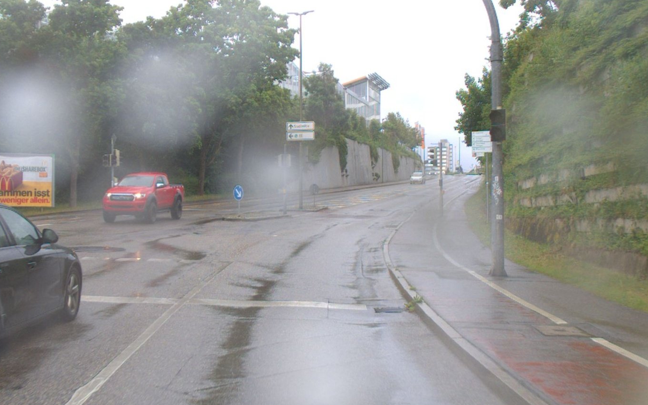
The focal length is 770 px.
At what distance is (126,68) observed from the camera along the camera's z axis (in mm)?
45653

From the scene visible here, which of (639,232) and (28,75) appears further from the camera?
(28,75)

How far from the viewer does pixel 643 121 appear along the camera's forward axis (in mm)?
13886

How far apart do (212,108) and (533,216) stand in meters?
32.0

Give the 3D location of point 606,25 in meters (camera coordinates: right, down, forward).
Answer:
(6.91, -4.12, 19.15)

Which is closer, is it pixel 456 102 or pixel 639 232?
pixel 639 232

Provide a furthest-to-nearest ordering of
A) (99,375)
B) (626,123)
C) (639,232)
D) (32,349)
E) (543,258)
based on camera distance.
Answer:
(543,258) > (626,123) > (639,232) > (32,349) > (99,375)

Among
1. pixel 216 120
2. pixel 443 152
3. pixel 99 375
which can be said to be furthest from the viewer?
pixel 216 120

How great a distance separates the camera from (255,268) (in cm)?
1557

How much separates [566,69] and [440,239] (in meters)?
5.87

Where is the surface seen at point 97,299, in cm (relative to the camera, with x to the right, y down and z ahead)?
(-325, 132, 1084)

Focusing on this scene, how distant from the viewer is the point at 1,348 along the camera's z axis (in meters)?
7.32

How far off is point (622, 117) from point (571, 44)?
802 cm

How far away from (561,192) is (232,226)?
14829mm

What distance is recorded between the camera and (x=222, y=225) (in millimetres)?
31206

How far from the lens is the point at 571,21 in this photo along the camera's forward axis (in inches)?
868

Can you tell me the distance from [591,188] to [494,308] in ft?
25.6

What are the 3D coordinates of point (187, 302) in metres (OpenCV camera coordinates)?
(-1.94, 1.35, 10.82)

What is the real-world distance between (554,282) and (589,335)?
514 cm

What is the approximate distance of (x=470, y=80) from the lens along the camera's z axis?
67.4 m

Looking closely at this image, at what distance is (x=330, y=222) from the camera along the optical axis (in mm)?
33914

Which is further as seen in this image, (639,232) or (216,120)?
(216,120)

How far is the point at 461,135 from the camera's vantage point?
68.0 meters
